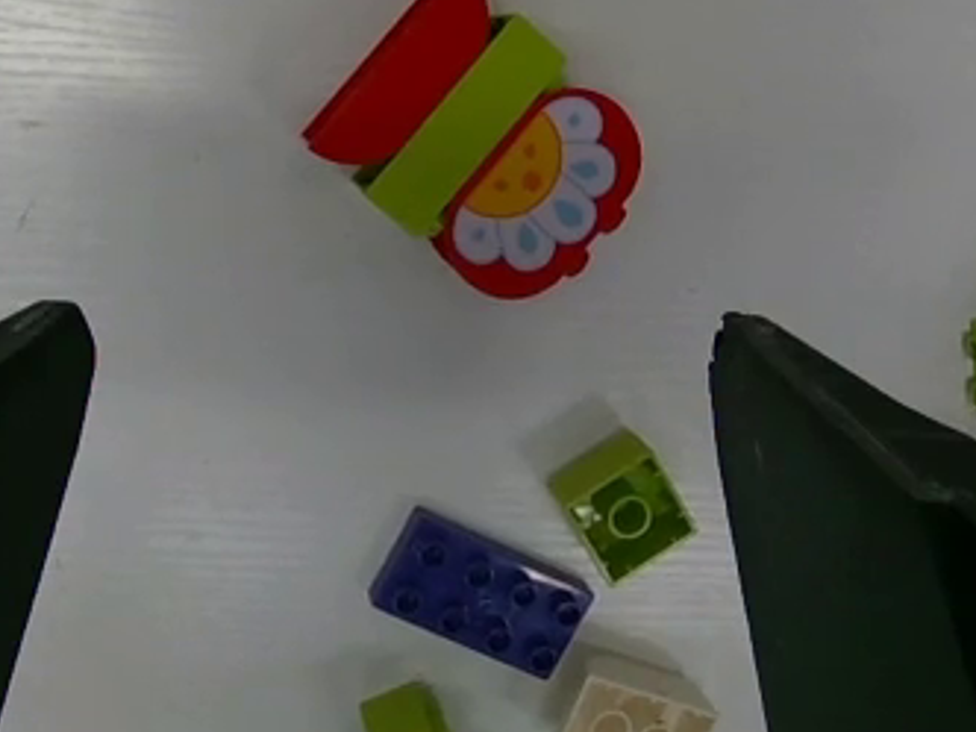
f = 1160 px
- After swapping the positions of the beige brick at (633, 724) and the purple brick at (480, 589) in an editor, which side of the purple brick at (480, 589) is the beige brick at (633, 724) on, left or right? Return JSON.
- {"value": "left"}
- If the robot exchanged the positions of the purple brick at (480, 589) and the beige brick at (633, 724), would the purple brick at (480, 589) appear on the right or left of the beige brick at (633, 724)? Return JSON.
- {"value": "right"}
